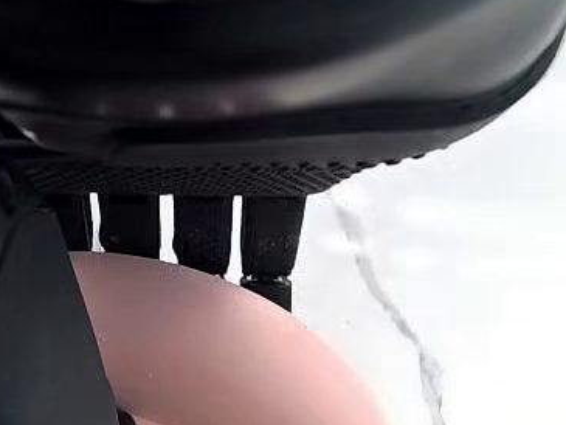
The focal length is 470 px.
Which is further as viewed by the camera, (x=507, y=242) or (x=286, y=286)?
(x=507, y=242)

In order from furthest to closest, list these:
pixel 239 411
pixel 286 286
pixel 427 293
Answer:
pixel 427 293 → pixel 286 286 → pixel 239 411

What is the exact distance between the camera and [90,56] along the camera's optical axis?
45 millimetres

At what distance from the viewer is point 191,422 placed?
0.09 metres

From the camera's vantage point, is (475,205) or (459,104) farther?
(475,205)

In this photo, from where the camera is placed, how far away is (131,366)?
87 millimetres

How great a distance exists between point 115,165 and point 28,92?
16 mm

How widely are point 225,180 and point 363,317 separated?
375 mm

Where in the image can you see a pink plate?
[241, 424]

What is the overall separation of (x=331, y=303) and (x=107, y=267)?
0.36 m

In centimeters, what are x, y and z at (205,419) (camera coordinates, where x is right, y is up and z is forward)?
(-1.5, -3.9, 8.5)

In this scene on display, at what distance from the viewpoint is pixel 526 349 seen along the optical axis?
41.6 centimetres

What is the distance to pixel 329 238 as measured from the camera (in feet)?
1.48

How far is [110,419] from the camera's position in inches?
2.62

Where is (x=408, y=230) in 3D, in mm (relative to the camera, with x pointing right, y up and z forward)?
(110, -16, 446)

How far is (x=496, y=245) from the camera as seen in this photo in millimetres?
435

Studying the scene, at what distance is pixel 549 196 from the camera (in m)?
0.44

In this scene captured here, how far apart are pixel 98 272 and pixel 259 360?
1.44 inches
